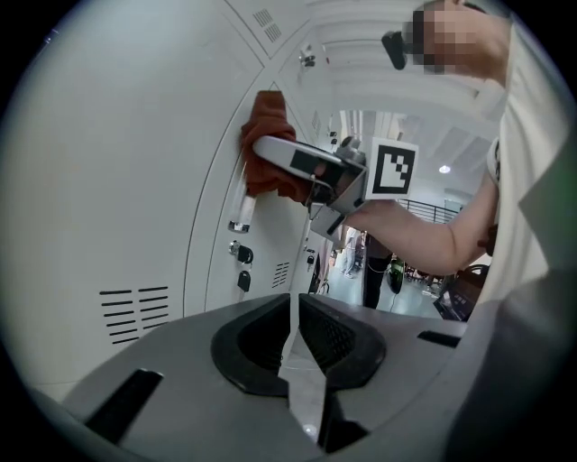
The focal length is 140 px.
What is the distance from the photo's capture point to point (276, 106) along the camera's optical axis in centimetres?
12.4

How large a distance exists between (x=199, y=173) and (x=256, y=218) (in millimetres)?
106

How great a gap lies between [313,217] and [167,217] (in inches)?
6.65

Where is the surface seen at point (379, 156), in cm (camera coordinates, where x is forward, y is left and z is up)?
(11.3, -9.0, 7.4)

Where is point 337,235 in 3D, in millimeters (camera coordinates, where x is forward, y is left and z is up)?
(205, -74, -9)

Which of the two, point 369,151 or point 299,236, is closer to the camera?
point 369,151

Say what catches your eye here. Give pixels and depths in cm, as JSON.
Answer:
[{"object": "cloth", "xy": [268, 132], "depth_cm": 12.9}, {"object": "door handle", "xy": [241, 208], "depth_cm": 17.2}]

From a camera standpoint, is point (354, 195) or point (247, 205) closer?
point (354, 195)

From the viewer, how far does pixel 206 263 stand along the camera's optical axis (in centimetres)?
13.9

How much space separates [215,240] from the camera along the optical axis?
145mm

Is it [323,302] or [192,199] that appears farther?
[192,199]

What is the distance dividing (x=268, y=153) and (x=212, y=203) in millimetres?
81

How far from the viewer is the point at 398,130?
2595 mm

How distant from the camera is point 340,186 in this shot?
0.14m

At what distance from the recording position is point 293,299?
44.0cm

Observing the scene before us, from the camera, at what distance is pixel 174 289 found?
106mm

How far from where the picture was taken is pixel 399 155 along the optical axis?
0.360ft
